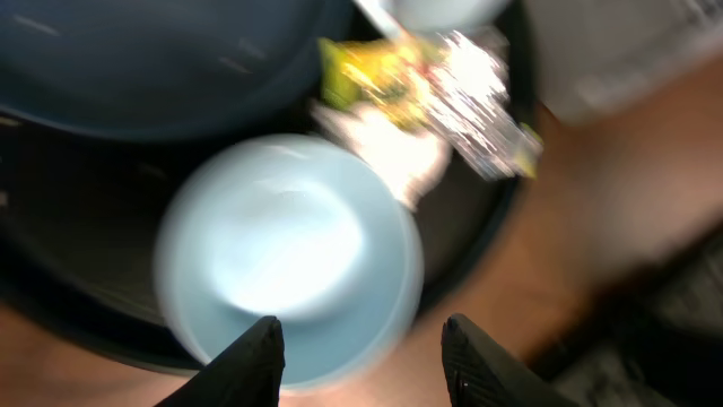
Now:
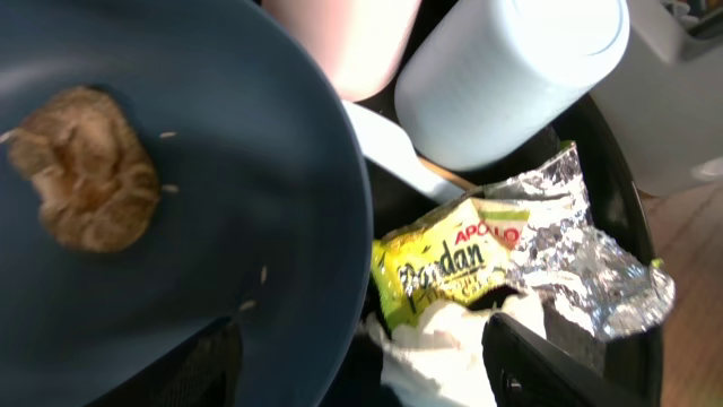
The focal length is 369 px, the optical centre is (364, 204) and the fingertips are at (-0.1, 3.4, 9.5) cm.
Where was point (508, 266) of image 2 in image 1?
[428, 107]
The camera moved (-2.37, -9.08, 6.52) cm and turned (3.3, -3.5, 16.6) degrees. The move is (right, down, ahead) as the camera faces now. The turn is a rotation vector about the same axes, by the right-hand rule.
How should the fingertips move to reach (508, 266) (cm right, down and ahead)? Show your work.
Same point in image 1: (428, 107)
Lens distortion: small
Without the rotation = (428, 107) rotated by (-3.3, 3.5, -16.6) degrees = (423, 111)
Parallax in y = 111 - 266 = -155 px
Pixels from centre = 111 - 204 = -93 px
Depth = (focal length × move down - pixels from centre × move ahead) / parallax = (369 × (-9.08) - (-93) × 6.52) / (-155) = (-3350.52 - (-606.36)) / (-155) = -2744.16 / (-155) = 17.7 cm
Right of the camera = (x - centre x) × depth / focal length = (508 - 364) × 17.7 / 369 = 6.9 cm
Down from the camera = (y - centre y) × depth / focal length = (266 - 204) × 17.7 / 369 = 3.0 cm
Offset = (right, down, depth) - fingertips = (6.9, 3.0, 17.7) - (-0.1, 3.4, 9.5) = (7.0, -0.4, 8.2) cm
Between the fingers? no
